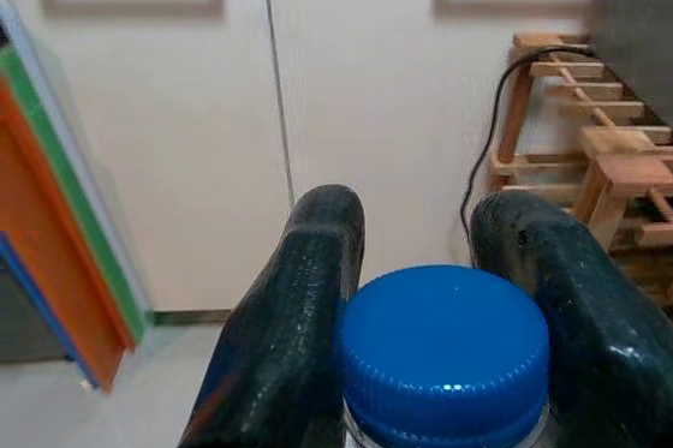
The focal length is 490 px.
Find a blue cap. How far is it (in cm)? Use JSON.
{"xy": [442, 356], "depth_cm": 6.0}
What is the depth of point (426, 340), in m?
0.062
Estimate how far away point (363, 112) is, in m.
0.666
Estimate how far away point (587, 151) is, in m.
0.419
